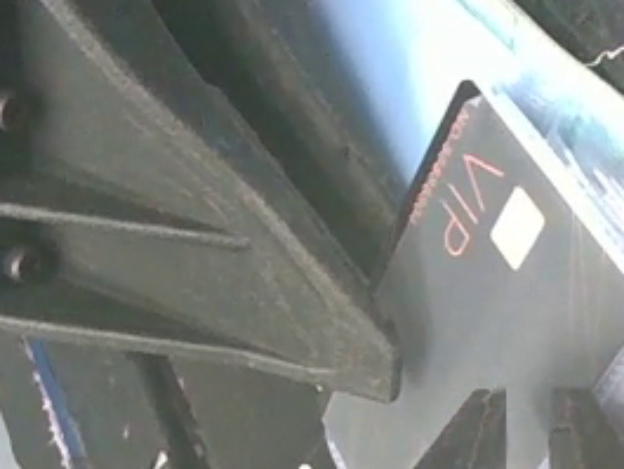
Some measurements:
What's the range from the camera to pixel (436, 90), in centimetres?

18.3 centimetres

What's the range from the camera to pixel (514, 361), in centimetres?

15.9 centimetres

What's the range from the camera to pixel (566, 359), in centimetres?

15.0 centimetres

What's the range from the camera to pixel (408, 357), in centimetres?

18.0 centimetres

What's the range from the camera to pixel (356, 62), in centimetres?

20.2 centimetres

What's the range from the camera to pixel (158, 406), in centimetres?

33.7 centimetres

